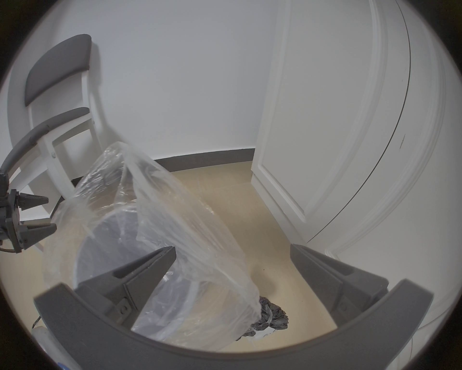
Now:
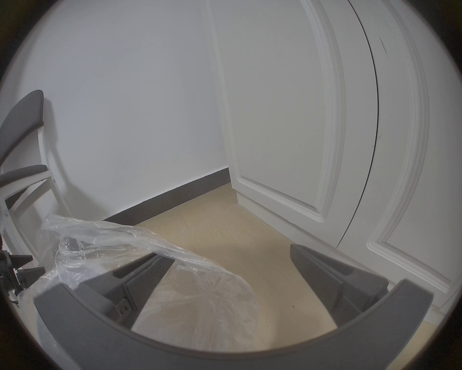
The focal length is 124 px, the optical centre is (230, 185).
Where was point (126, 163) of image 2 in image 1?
[167, 121]
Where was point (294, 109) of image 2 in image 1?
[319, 143]
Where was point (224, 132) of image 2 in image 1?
[262, 125]
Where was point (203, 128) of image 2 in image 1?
[243, 108]
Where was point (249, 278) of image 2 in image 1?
[242, 240]
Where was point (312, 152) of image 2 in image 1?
[317, 176]
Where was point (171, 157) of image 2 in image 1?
[207, 126]
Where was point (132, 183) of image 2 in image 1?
[167, 139]
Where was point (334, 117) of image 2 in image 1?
[339, 165]
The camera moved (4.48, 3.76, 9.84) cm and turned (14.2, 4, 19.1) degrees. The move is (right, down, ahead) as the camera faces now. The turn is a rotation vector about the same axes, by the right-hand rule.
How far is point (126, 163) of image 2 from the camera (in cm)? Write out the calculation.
Same point in image 1: (167, 121)
Lens distortion: too large to triangulate
Estimated depth: about 42.0 cm
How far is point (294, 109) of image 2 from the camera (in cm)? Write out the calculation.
Same point in image 1: (319, 143)
Lens distortion: too large to triangulate
Estimated depth: about 17.7 cm
